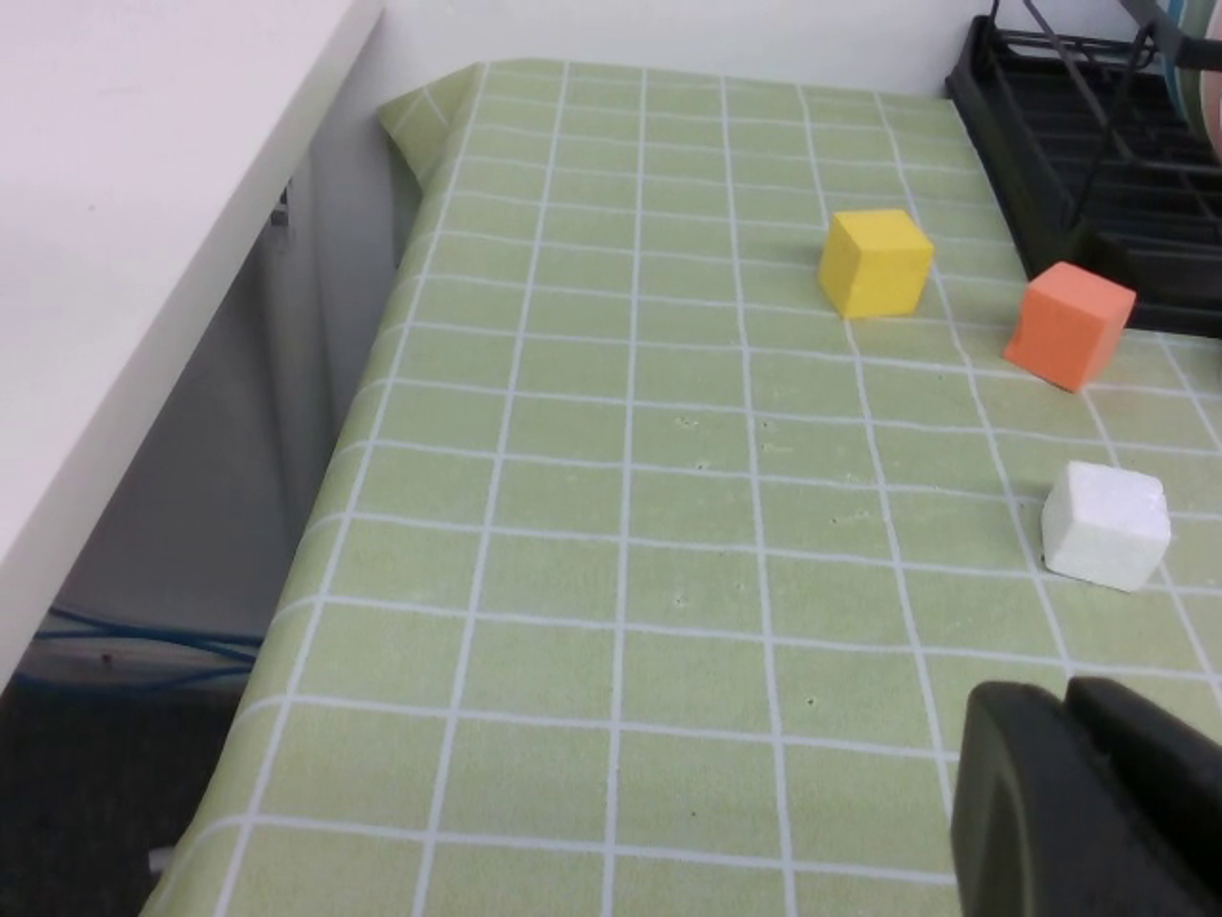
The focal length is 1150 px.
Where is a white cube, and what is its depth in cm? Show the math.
Location: (1104, 520)
Edges: (1043, 510), (1169, 541)
Apparent size = √((1169 - 1043)² + (541 - 510)²) = 130 px
True size ≈ 4.5 cm
Depth = focal length × true size / apparent size = 1150 × 4.5 / 130 = 39.8 cm
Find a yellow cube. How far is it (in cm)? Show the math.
Location: (875, 262)
Edges: (821, 264), (930, 264)
Apparent size = 930 - 821 = 109 px
True size ≈ 5.1 cm
Depth = focal length × true size / apparent size = 1150 × 5.1 / 109 = 53.8 cm
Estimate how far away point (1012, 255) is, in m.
0.608
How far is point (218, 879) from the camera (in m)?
0.308
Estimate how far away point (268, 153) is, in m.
0.558
